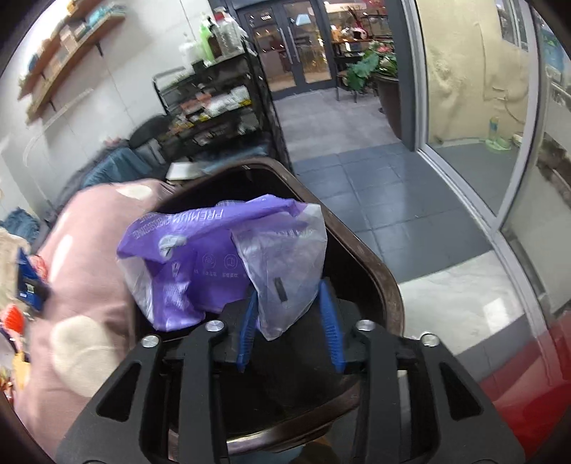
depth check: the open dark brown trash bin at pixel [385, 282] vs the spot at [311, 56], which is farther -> The spot at [311, 56] is the more distant one.
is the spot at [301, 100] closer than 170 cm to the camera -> no
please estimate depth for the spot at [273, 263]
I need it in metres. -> Its depth is about 0.109 m.
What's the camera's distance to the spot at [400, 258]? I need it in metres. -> Roughly 0.830 m from the viewpoint.
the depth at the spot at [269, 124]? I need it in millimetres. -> 691 mm, roughly.
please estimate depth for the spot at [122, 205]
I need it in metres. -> 0.264 m.
